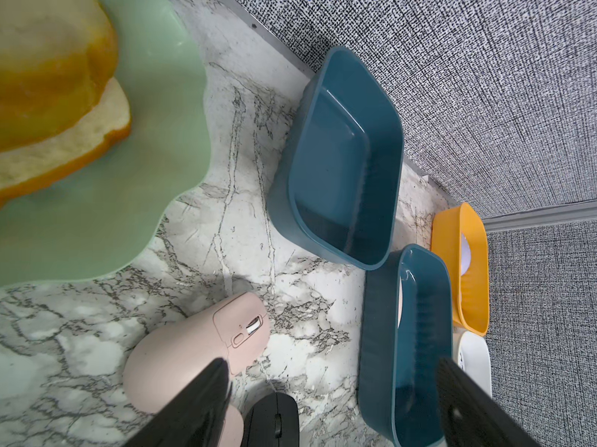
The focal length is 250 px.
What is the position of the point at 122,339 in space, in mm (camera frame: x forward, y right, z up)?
(197, -126, -79)

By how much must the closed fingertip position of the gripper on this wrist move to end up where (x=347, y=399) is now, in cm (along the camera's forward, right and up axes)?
(21.5, 5.2, -15.7)

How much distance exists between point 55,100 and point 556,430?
96.4 cm

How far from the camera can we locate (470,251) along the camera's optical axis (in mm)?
521

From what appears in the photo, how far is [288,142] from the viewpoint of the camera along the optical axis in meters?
0.277

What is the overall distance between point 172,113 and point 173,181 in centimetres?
5.2

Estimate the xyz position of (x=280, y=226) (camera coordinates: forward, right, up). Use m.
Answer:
(0.264, -0.017, -0.004)

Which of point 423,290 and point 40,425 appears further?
point 423,290

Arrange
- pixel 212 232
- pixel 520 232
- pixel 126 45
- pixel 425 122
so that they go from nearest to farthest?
pixel 126 45
pixel 212 232
pixel 425 122
pixel 520 232

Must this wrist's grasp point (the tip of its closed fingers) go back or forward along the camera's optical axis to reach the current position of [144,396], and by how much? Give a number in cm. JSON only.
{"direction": "forward", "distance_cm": 8.9}

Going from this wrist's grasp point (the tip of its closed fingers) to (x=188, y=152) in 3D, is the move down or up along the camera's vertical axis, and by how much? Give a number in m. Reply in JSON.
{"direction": "up", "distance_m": 0.099}

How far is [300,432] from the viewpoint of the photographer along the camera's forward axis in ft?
0.871

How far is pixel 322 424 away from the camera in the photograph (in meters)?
0.282

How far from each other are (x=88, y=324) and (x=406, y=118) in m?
0.487

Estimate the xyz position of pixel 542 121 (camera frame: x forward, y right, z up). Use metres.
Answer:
(0.386, 0.420, 0.166)

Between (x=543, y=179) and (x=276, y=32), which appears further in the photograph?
(x=543, y=179)

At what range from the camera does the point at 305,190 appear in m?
0.314

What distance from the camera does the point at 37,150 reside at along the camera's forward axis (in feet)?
0.535

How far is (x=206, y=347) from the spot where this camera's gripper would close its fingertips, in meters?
0.132

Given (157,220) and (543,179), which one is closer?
(157,220)

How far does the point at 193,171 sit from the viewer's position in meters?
0.187

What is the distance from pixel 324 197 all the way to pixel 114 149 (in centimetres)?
21.3

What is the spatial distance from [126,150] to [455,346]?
0.478 metres

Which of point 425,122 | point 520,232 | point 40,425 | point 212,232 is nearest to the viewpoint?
point 40,425

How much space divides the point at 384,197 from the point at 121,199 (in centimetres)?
29.3

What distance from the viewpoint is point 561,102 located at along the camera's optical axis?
0.351 m

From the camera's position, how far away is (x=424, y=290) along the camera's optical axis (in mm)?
413
